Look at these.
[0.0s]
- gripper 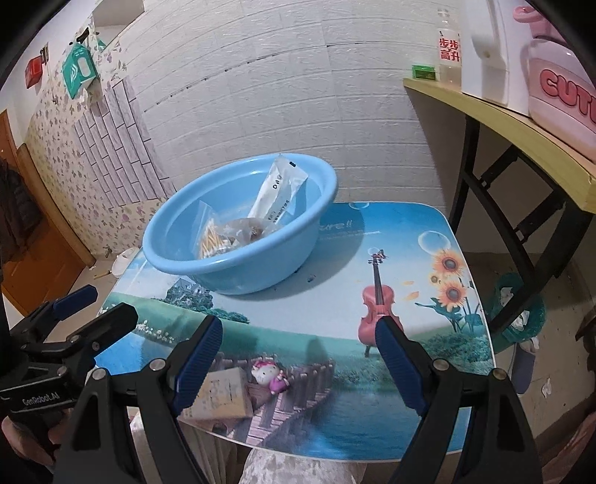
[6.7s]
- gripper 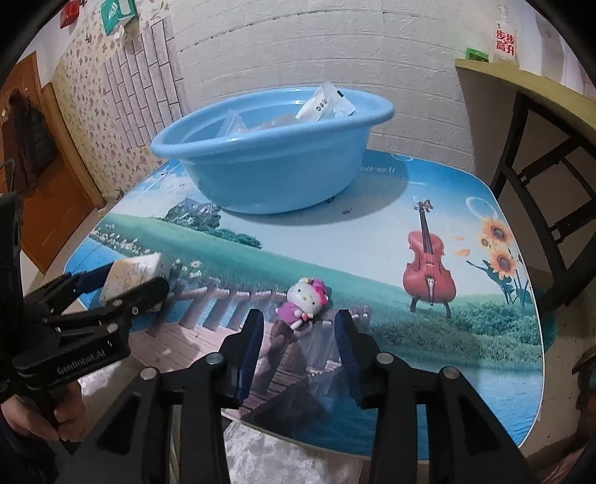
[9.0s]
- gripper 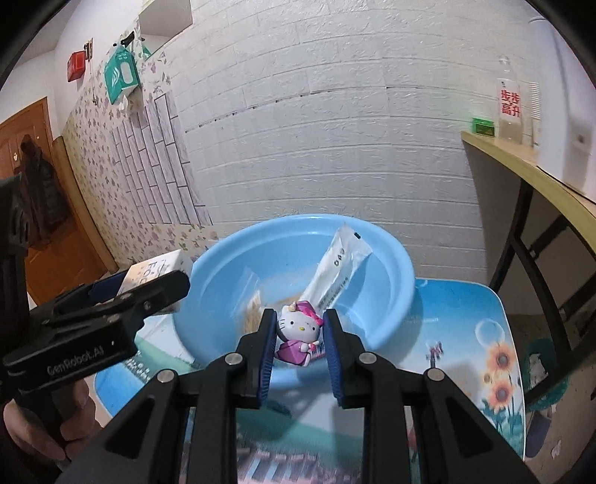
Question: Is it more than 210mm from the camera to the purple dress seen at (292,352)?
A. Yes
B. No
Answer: B

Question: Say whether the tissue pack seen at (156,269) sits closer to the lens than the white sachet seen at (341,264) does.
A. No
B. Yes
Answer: B

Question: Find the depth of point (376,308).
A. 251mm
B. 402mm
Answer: A

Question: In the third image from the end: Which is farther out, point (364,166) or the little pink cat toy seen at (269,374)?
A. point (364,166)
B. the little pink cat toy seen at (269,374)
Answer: A

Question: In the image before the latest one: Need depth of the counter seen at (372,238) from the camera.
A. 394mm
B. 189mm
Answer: B

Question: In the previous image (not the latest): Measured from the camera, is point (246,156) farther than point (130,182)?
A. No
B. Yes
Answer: A

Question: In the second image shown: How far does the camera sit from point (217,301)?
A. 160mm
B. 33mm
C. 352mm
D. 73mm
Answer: A

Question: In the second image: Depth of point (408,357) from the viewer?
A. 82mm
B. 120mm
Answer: B

